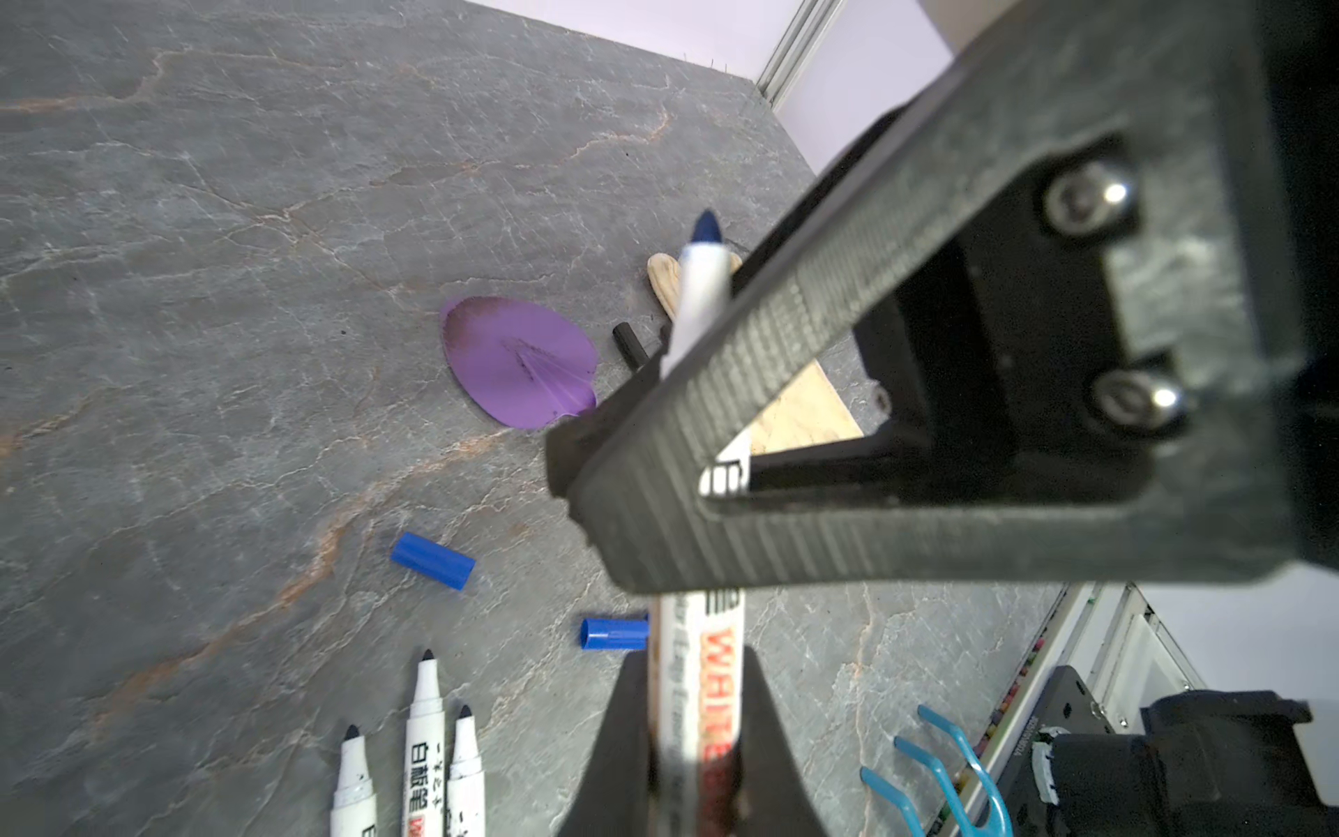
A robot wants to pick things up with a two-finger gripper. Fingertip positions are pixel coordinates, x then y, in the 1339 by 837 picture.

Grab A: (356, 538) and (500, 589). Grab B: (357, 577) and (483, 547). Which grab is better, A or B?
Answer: A

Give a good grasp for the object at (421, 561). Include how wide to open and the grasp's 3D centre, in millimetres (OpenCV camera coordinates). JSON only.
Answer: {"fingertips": [[409, 603], [452, 528]], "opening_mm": 35, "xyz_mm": [-115, 66, 219]}

